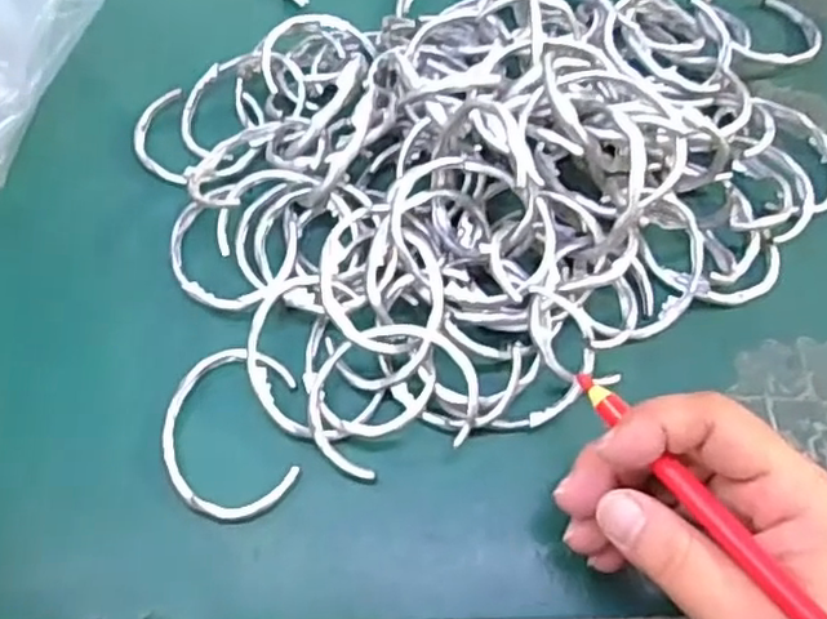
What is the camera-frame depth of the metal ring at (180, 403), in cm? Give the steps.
Opposite edges: (192, 367), (261, 516)
True size across the line of sight: about 6.7 cm
Size in pixels = sqrt((261 - 192)^2 + (516 - 367)^2) = 164 px
Focal length: about 790 px
Distance = focal length * true size / size in pixels = 790 * 6.7 / 164 = 32.3 cm
